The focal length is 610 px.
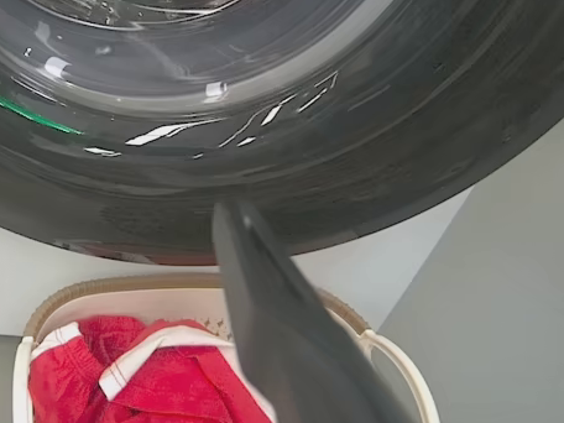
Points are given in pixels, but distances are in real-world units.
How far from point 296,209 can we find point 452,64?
5.06 inches

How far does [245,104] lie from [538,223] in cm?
69.8

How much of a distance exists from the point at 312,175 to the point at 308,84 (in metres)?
0.059

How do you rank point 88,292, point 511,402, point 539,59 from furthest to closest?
point 511,402 → point 88,292 → point 539,59

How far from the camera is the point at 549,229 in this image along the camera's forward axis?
0.991 meters

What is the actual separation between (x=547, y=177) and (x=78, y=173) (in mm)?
882

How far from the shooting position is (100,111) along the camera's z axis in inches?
15.36

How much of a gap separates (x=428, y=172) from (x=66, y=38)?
0.813 ft

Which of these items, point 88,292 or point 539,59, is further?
point 88,292

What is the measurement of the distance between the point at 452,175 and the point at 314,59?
107 millimetres

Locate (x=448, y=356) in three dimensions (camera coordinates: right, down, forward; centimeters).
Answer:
(16.8, 15.2, 75.4)

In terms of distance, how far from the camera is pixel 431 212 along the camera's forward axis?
55.8 cm

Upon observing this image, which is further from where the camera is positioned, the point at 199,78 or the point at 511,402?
the point at 511,402

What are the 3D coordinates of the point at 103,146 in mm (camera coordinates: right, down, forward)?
(-116, -41, 391)

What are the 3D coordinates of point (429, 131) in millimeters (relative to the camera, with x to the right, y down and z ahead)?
(86, -49, 402)

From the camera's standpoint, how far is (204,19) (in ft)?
1.344

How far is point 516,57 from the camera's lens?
14.64 inches

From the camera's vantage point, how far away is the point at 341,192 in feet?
1.385

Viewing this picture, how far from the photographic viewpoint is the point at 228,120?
407mm

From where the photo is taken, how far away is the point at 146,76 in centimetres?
40.5

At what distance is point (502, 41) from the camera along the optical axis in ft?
1.222

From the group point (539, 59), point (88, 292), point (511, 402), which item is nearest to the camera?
point (539, 59)
